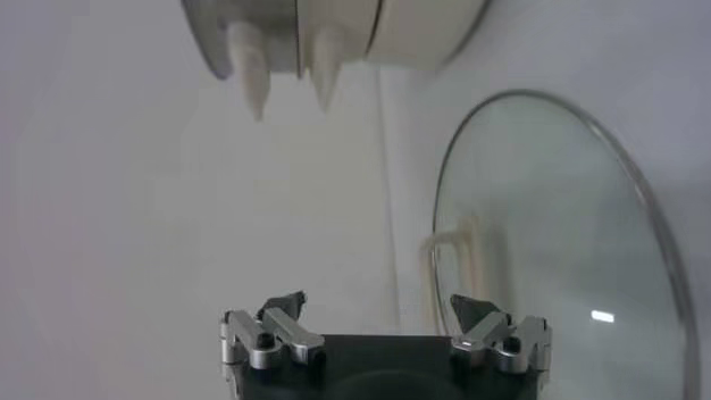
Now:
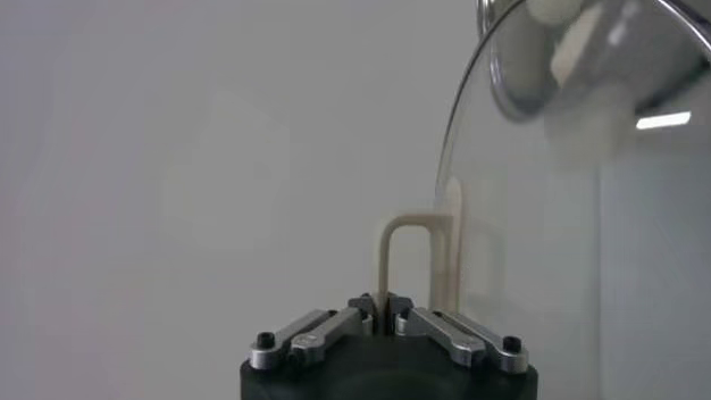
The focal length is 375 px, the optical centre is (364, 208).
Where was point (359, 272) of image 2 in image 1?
[161, 265]
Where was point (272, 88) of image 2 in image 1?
[56, 78]
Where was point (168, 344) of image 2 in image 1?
out of view
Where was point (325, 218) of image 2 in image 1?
[122, 212]
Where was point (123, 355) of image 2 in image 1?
out of view
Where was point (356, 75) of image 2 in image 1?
[149, 68]
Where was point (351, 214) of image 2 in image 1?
[150, 206]
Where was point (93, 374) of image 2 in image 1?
out of view
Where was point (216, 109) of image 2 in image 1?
out of view
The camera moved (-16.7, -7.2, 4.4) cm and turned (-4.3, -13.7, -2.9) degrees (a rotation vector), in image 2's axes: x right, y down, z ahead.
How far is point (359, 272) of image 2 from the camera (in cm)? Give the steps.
Same point in image 1: (161, 265)
Lens distortion: small
Corrected for the turn = (161, 265) rotated by (4.3, 13.7, 2.9) degrees = (265, 225)
Parallax in x = 265 − 359 = -94 px
Pixels from centre = 265 − 364 = -99 px
Depth = (focal length × move right − pixels from centre × move ahead) / parallax = (375 × (-16.7) − (-99) × 4.4) / (-94) = (-6262.5 − (-435.6)) / (-94) = -5826.9 / (-94) = 62.0 cm
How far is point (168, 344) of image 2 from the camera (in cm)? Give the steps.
Same point in image 1: out of view, so can't triangulate
Estimated depth ≈ 65.6 cm
